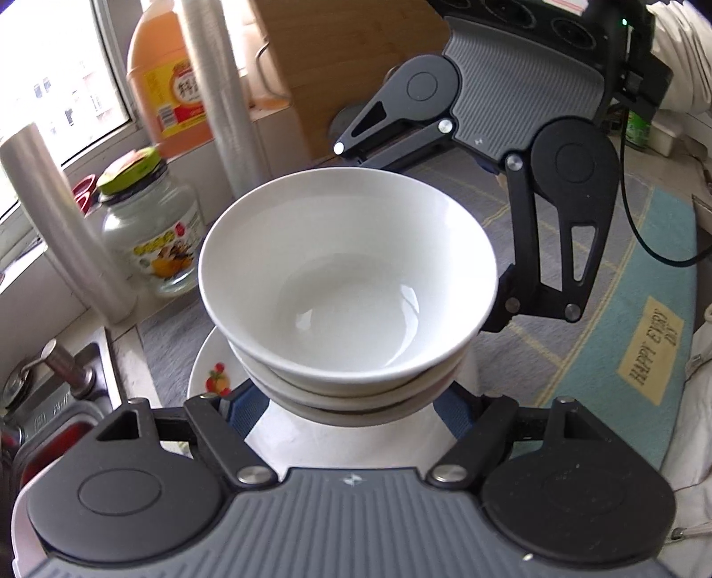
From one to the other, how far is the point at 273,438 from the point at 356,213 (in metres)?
0.154

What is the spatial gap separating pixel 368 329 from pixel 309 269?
4.2 cm

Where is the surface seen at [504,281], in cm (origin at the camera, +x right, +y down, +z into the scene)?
(6.7, -0.7, 13.6)

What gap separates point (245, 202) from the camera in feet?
0.454

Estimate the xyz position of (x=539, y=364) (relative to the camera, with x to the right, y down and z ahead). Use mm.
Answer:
(136, 48, 213)

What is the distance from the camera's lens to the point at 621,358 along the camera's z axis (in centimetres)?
19.7

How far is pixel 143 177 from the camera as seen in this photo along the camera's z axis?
0.254m

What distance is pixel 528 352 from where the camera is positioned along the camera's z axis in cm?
22.2

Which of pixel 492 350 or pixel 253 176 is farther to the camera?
pixel 253 176

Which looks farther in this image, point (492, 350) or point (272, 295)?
point (492, 350)

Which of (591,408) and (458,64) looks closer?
(458,64)

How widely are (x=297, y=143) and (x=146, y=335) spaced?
33.6 centimetres

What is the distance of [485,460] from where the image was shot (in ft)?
0.207

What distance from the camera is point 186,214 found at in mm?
295

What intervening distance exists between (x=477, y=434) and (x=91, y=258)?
0.374m

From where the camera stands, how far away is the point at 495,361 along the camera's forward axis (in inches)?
8.70

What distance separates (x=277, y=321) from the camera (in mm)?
144

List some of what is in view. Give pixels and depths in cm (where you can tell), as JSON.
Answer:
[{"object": "blue-and-grey mat", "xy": [645, 289]}, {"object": "glass jar", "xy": [151, 240]}, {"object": "orange bottle", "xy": [169, 80], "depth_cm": 29.0}]
